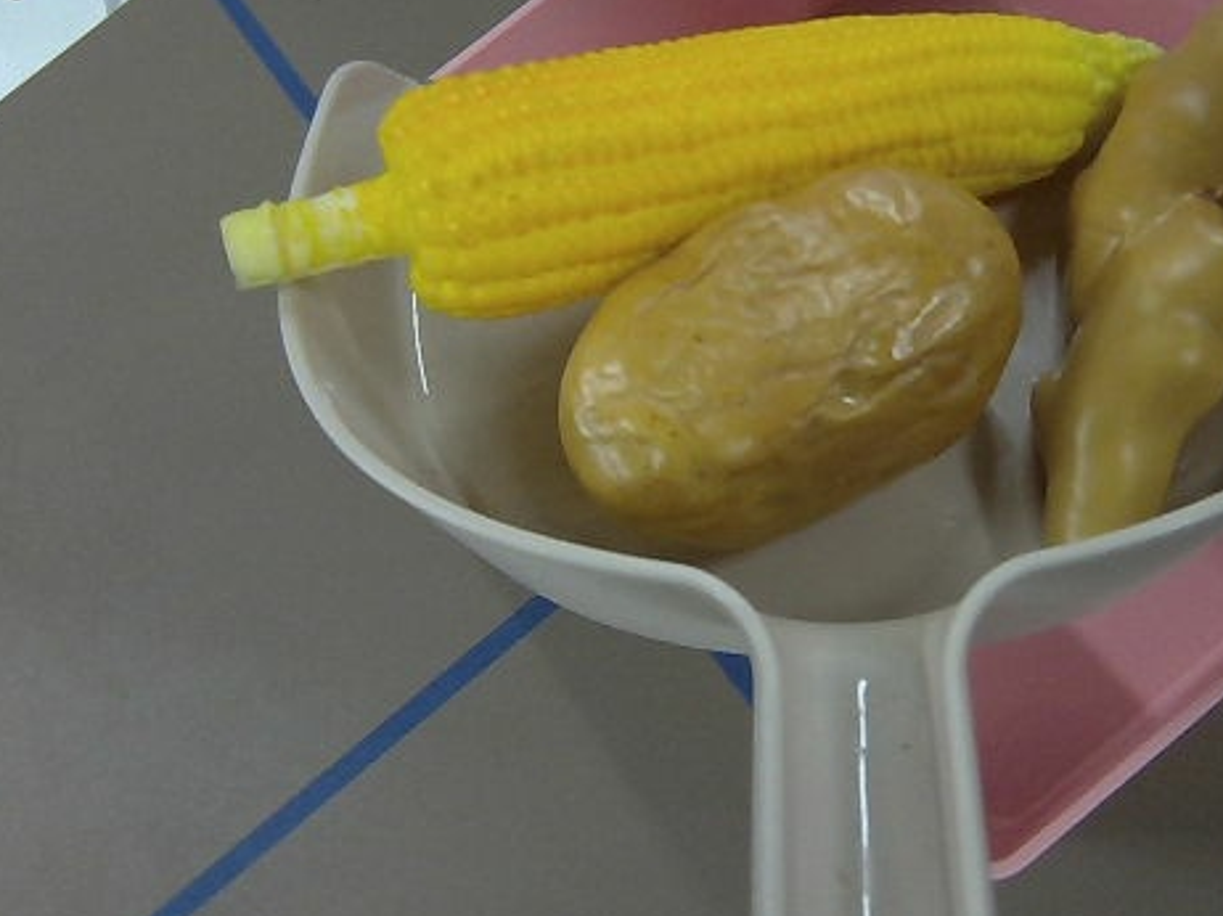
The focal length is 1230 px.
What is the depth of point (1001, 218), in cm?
24.8
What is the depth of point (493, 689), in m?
0.458
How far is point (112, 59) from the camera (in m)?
0.604
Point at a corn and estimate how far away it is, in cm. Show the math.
Position in the image: (541, 176)
Edges: (223, 239), (1123, 84)
Span in the image = √((1123 - 223)² + (239 - 84)²) = 913 px
True span ≈ 16.4 cm
Depth = focal length · true span / span in the image = 1230 · 16.4 / 913 = 22.1 cm
